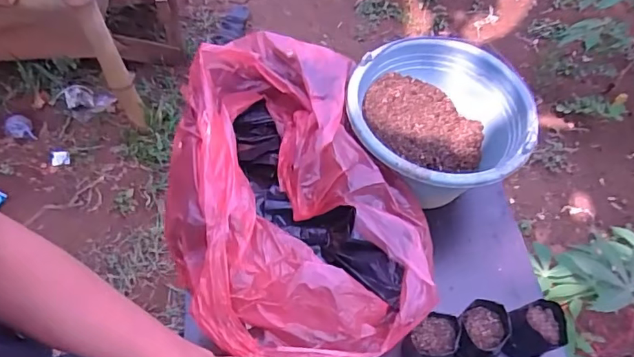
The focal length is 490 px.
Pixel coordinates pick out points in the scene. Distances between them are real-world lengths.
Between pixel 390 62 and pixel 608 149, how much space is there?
4.901 feet

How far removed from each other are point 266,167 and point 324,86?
0.14 meters

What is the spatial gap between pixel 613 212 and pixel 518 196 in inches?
13.53

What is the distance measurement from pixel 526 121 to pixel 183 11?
5.785 ft

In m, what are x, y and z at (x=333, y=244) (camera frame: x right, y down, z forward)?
(0.024, 0.096, 0.704)

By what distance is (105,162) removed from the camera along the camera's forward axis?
162.5 centimetres

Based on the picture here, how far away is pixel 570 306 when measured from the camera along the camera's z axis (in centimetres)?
116.6

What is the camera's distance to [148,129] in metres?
1.67

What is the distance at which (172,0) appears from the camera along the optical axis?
1620 millimetres

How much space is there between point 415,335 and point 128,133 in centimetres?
135.4

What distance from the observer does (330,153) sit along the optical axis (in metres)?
0.63

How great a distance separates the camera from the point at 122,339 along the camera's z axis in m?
0.41

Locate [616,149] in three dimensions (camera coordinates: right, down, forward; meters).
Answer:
(1.143, -0.109, 1.861)

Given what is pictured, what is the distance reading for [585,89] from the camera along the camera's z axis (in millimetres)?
2031

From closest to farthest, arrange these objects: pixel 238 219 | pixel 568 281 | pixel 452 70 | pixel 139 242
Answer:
pixel 238 219 → pixel 452 70 → pixel 568 281 → pixel 139 242

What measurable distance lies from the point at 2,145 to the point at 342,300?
1.47m

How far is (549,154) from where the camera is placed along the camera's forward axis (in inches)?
70.86

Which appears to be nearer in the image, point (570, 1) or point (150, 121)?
point (150, 121)

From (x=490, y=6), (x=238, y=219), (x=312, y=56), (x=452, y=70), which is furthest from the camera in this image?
(x=490, y=6)

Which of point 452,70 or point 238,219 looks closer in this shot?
point 238,219

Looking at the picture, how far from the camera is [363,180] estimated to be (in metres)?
0.61

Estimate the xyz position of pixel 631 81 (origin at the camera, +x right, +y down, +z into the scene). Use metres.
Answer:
(1.270, -0.390, 1.979)

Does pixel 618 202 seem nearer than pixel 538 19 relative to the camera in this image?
Yes
